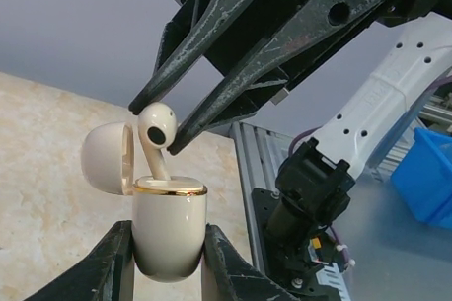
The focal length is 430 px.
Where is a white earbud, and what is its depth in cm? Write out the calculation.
Pixel: (157, 118)
Opposite edges: (140, 141), (172, 141)
Apparent size = 172 - 140 = 32 px
Actual size: about 1.1 cm
Distance from the camera = focal length * actual size / apparent size = 430 * 1.1 / 32 = 14.8 cm
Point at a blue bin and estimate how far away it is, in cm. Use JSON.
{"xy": [447, 178], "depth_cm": 71.6}
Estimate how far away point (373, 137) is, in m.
0.49
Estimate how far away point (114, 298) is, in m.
0.09
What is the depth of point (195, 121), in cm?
15.4
